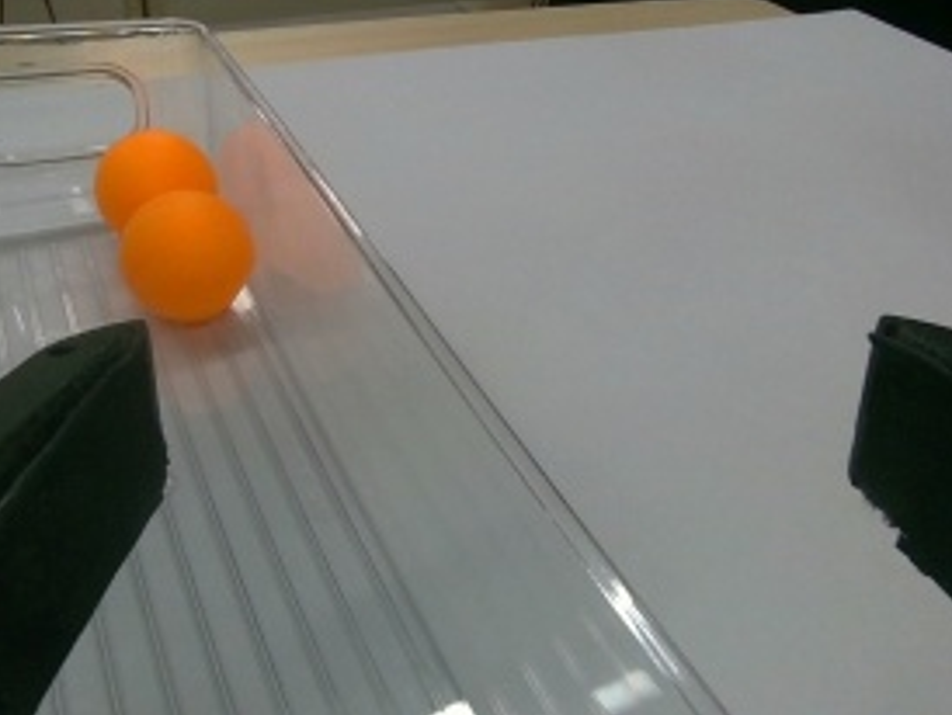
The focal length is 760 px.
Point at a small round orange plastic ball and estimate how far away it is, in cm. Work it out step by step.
Pixel: (189, 255)
Endpoints: (141, 301), (232, 210)
Size in pixels = sqrt((232 - 141)^2 + (301 - 210)^2) = 129 px
True size: about 3.8 cm
Distance from the camera = focal length * true size / size in pixels = 760 * 3.8 / 129 = 22.4 cm
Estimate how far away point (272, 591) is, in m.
0.181
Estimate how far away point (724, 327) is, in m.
0.280
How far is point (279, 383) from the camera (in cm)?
23.1
